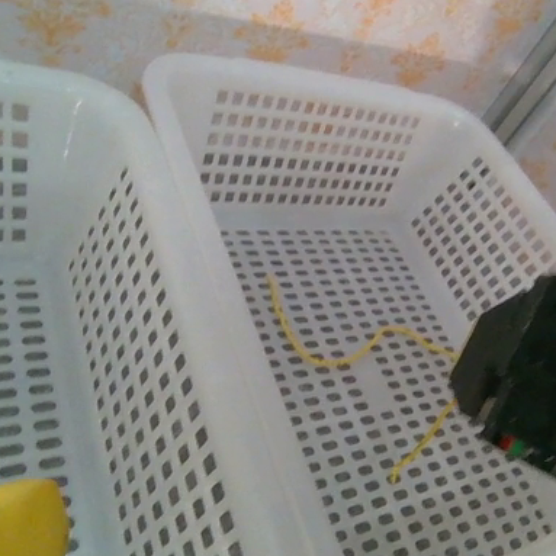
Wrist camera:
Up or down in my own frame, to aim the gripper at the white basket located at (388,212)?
down
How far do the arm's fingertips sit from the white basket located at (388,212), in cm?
39.6cm
